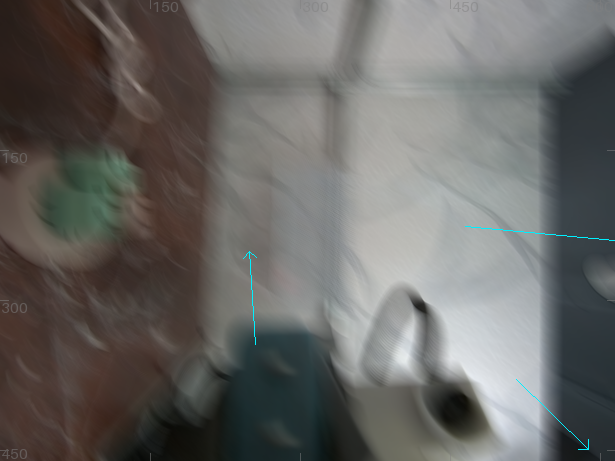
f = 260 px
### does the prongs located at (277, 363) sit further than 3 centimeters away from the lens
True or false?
True.

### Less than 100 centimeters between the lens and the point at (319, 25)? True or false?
True.

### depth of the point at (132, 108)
I'd estimate 32.7 centimeters.

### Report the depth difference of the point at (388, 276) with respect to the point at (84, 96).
50.3 centimeters farther.

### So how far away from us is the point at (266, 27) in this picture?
Close to 60.5 centimeters.

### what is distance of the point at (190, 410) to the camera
That's 60.1 centimeters.

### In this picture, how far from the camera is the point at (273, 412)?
7.0 centimeters.

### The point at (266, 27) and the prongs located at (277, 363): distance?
Approximately 72.5 centimeters.

